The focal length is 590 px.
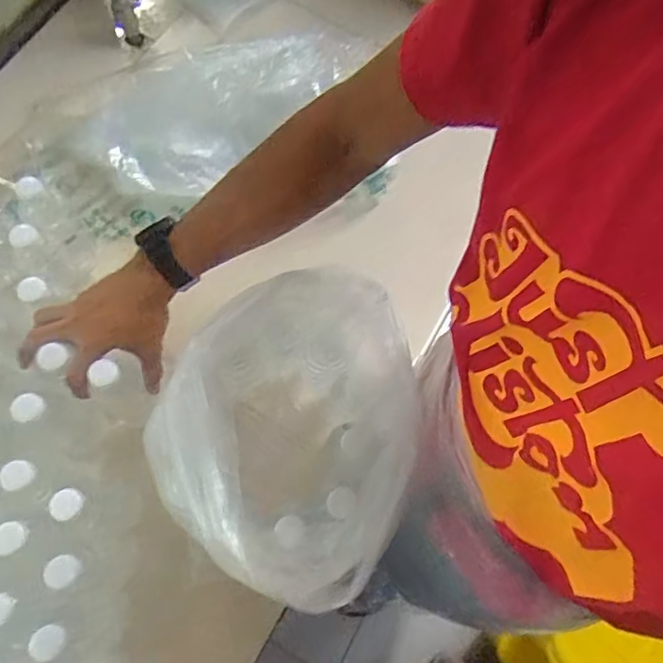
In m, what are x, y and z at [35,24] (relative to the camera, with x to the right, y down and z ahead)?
(-0.479, -0.497, 0.948)

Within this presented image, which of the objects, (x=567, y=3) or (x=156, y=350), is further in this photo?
(x=156, y=350)

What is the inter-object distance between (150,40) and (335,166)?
0.622m

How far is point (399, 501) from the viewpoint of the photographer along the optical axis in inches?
19.94

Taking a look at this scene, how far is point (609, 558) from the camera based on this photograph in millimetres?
322

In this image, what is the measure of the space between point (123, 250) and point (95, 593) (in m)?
0.433

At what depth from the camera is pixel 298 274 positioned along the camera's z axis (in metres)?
0.530

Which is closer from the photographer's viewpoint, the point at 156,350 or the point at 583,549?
the point at 583,549

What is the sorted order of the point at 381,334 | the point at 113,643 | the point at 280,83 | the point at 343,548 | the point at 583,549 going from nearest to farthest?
the point at 583,549
the point at 343,548
the point at 381,334
the point at 113,643
the point at 280,83

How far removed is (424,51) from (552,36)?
4.05 inches

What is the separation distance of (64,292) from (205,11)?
19.34 inches

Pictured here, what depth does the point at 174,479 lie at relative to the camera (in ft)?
1.623

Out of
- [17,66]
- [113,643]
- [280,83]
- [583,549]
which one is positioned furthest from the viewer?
[17,66]

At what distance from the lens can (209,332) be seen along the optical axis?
511 millimetres

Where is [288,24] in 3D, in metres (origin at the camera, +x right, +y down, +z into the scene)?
(-0.075, -0.542, 1.034)

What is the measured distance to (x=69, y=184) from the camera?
33.37 inches

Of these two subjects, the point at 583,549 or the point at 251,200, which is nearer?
the point at 583,549

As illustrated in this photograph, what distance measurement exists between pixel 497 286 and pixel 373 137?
0.543 ft

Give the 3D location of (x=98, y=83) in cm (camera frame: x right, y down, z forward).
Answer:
(-29.2, -31.1, 73.5)

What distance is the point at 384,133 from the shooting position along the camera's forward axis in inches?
18.01

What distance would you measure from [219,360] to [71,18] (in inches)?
28.20

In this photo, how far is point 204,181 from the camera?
2.598 feet

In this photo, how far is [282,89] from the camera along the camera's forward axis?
726mm
